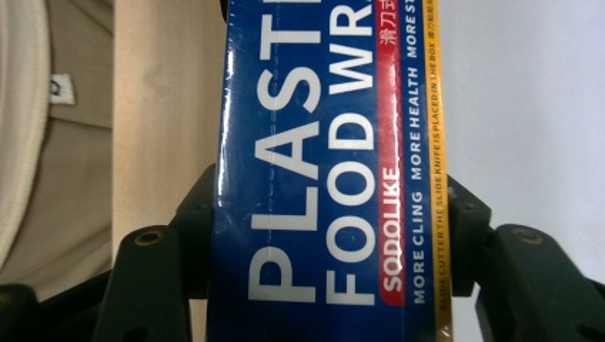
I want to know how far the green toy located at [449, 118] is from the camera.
no green toy in view
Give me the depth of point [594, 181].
about 17.8 centimeters
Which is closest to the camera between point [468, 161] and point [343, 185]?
point [343, 185]
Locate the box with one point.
[314, 91]
